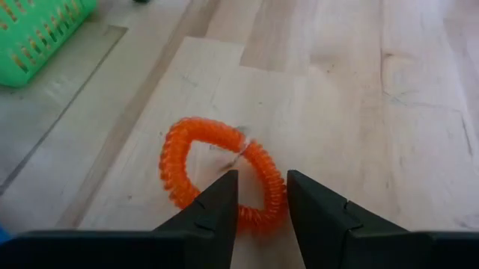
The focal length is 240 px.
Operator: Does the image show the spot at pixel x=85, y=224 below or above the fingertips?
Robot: Below
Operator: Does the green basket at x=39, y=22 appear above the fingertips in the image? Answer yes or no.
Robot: Yes
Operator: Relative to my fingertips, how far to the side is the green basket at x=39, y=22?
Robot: 13.2 cm to the left
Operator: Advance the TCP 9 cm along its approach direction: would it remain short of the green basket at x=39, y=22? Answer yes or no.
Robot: No
